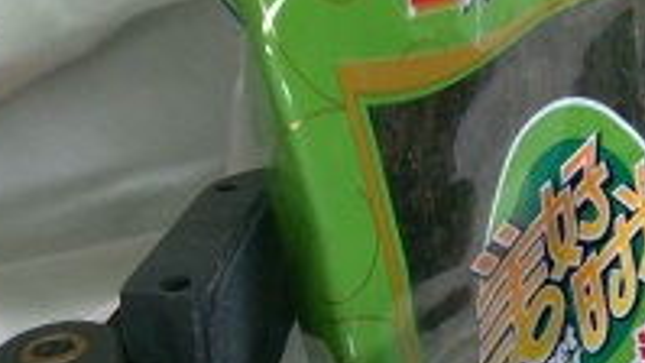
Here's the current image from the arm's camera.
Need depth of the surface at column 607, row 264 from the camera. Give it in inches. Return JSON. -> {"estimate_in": 4.0}
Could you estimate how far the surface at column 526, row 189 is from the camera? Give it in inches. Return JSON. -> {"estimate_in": 3.7}
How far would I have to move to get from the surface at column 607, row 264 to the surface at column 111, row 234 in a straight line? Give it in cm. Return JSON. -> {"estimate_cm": 8.1}
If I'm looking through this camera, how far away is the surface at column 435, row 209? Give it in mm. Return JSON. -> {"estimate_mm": 85}
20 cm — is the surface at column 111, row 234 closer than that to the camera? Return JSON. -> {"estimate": true}
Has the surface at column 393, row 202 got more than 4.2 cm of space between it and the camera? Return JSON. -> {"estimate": true}
